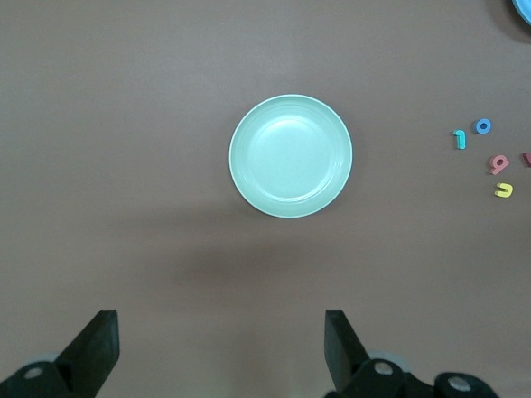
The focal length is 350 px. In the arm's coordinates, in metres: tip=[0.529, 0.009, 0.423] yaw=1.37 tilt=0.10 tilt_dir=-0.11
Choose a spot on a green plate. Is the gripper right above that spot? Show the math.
Green plate: at (291, 145)
Spot straight below the gripper: (236, 176)
Error right in the image ~ 0.091 m
Error up in the image ~ 0.046 m
Image right, in the arm's axes = (cos(yaw), sin(yaw)) = (cos(1.37), sin(1.37)) = (0.199, 0.980)
Image up, in the arm's axes = (-sin(yaw), cos(yaw)) = (-0.980, 0.199)
Move = error right * image right + error up * image up = 0.091 * (0.199, 0.980) + 0.046 * (-0.980, 0.199) = (-0.027, 0.098) m
New position = tip + move = (0.529, 0.009) + (-0.027, 0.098) = (0.502, 0.107) m
Distance to move = sqrt((-0.027)**2 + 0.098**2) = 0.102 m
Lined up (within 0.02 m)? 0.102 >= 0.02, so no
